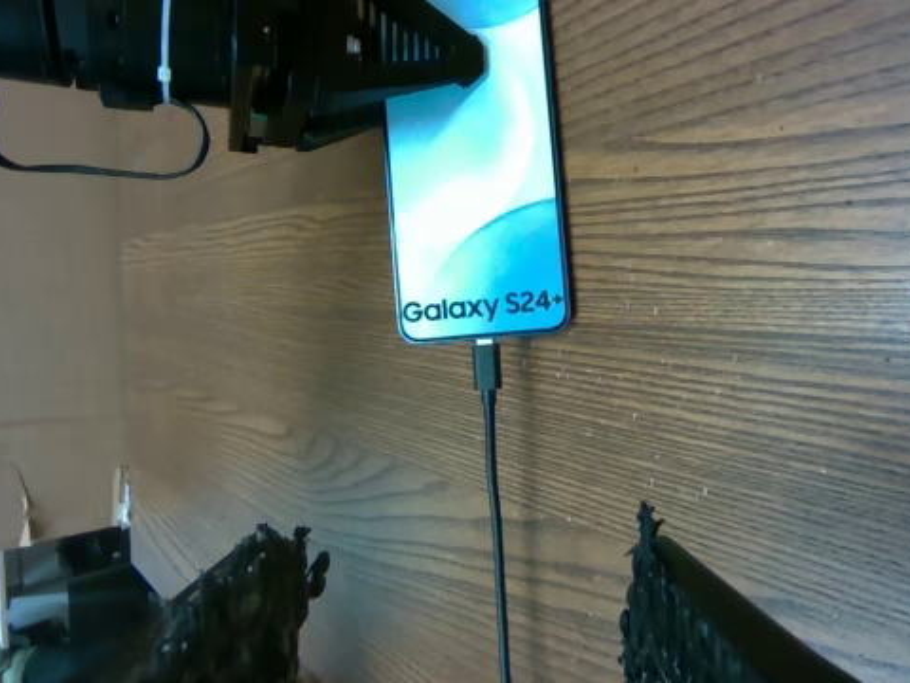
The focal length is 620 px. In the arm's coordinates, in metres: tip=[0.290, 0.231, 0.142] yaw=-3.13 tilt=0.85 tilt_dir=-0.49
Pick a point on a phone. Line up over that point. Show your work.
Phone: at (473, 145)
Where the gripper would land: (803, 429)
Offset right in the image ≈ -0.137 m
Offset up in the image ≈ 0.113 m
Image right, in the arm's axes = (cos(yaw), sin(yaw)) = (cos(-3.13), sin(-3.13)) = (-1.000, -0.012)
Image up, in the arm's axes = (-sin(yaw), cos(yaw)) = (0.012, -1.000)
Move = offset right × image right + offset up × image up = -0.137 × (-1.000, -0.012) + 0.113 × (0.012, -1.000) = (0.138, -0.111) m
Goal = tip + move = (0.290, 0.231) + (0.138, -0.111) = (0.428, 0.120) m
Length of the move = √(0.138² + (-0.111)²) = 0.177 m
Already lined up (within 0.02 m)? 0.177 ≥ 0.02, so no
